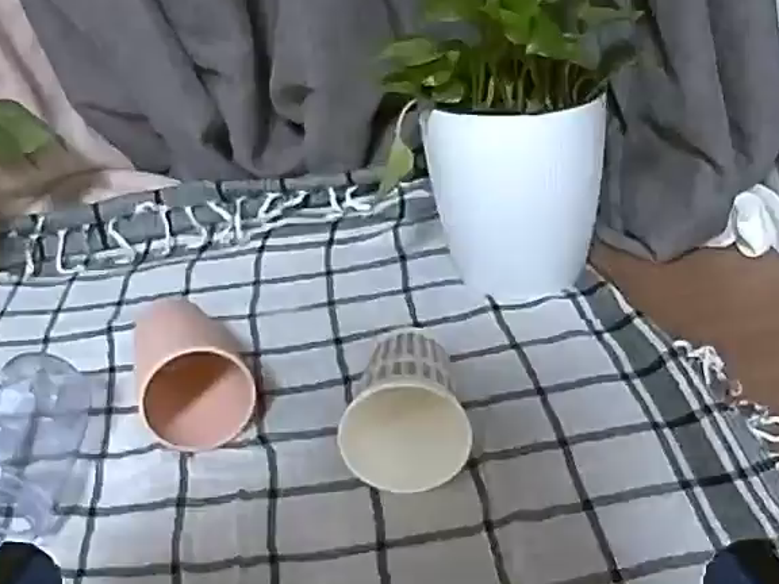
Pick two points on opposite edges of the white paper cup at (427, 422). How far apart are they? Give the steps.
Real size: about 7.0 cm
Endpoints: (357, 391), (470, 442)
Size in pixels = sqrt((470 - 357)^2 + (442 - 391)^2) = 124 px
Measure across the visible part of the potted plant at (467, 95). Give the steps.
Real size: about 16.1 cm
Endpoints: (384, 77), (604, 127)
Size in pixels = sqrt((604 - 384)^2 + (127 - 77)^2) = 226 px
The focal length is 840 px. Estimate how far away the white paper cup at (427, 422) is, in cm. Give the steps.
Depth = focal length * real size / size in pixels = 840 * 7.0 / 124 = 47.4 cm
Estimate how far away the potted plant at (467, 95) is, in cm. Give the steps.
Depth = focal length * real size / size in pixels = 840 * 16.1 / 226 = 59.8 cm
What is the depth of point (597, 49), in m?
0.583
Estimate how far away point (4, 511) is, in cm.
45.3
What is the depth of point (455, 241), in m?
0.651
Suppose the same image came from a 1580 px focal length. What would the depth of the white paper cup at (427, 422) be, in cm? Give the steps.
Depth = focal length * real size / size in pixels = 1580 * 7.0 / 124 = 89.2 cm
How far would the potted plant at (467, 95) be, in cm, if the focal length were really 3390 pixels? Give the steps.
Depth = focal length * real size / size in pixels = 3390 * 16.1 / 226 = 241.5 cm
